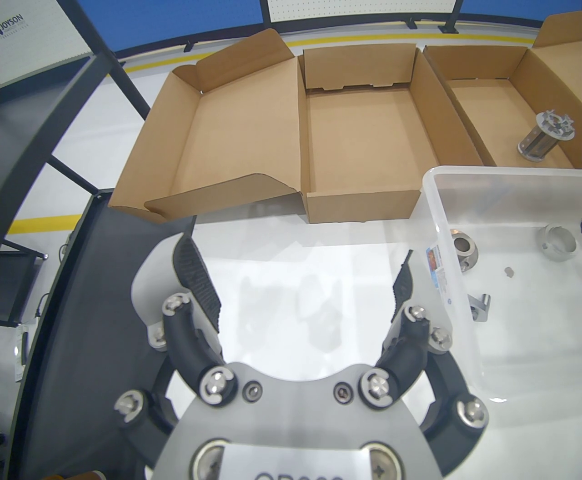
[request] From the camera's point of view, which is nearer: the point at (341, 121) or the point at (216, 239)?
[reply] The point at (216, 239) is closest.
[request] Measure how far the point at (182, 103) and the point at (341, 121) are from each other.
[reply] Looks like 11.3 inches.
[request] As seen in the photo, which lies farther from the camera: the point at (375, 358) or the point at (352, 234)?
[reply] The more distant is the point at (352, 234).
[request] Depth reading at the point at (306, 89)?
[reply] That's 16.3 inches.
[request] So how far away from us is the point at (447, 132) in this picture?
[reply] I'd say 11.7 inches.
